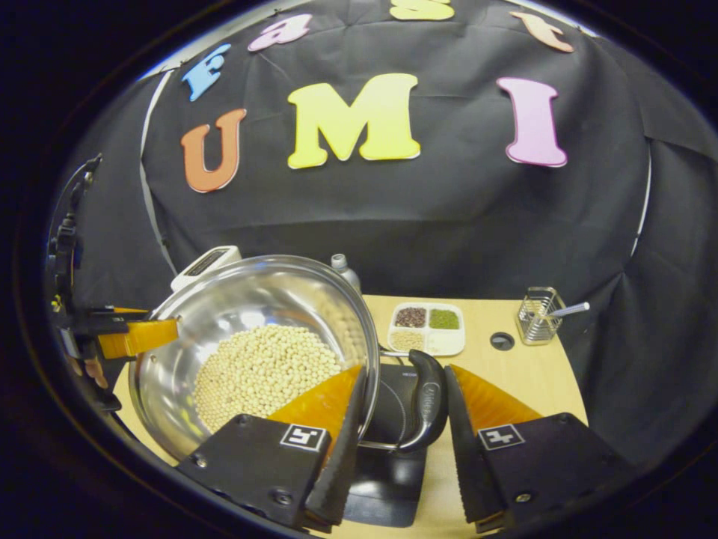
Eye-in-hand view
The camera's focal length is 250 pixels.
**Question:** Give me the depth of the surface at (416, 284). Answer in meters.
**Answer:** 0.711 meters

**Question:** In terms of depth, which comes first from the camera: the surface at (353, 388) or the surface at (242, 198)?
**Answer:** the surface at (353, 388)

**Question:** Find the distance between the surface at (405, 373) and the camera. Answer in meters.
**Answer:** 0.352 meters

